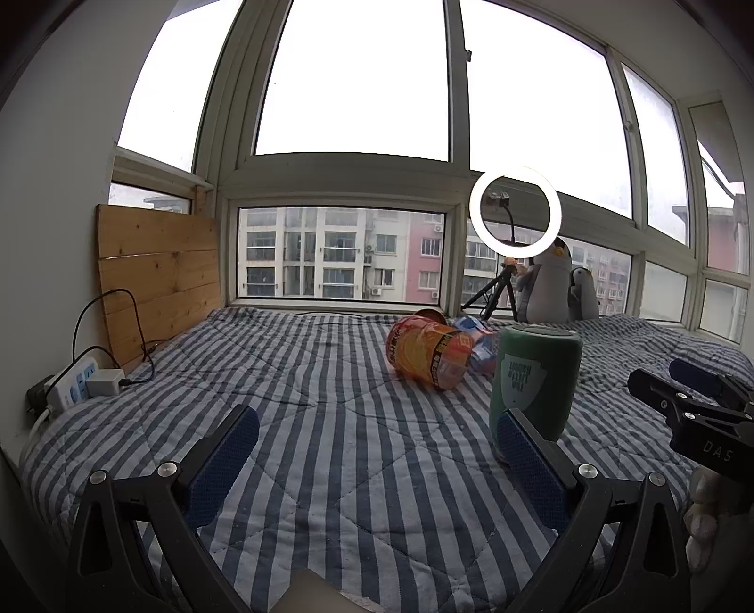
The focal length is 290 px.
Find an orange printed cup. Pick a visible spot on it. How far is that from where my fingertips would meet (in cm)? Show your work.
Where the fingertips would meet: at (377, 397), depth ~ 13.1 cm
Orange printed cup: at (429, 352), depth ~ 35.2 cm
Forward = object depth - fingertip depth = 35.2 - 13.1 = 22.1 cm
Right of the fingertips ~ 6.3 cm
Down from the fingertips ~ 0.2 cm
Straight-line distance = sqrt(forward**2 + right**2 + down**2) = sqrt(22.1**2 + 6.3**2 + 0.2**2) = 23.0 cm
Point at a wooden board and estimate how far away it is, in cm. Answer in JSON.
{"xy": [158, 278], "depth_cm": 46.1}
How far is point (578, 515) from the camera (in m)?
0.044
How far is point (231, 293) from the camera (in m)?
0.802
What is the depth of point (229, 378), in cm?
34.4
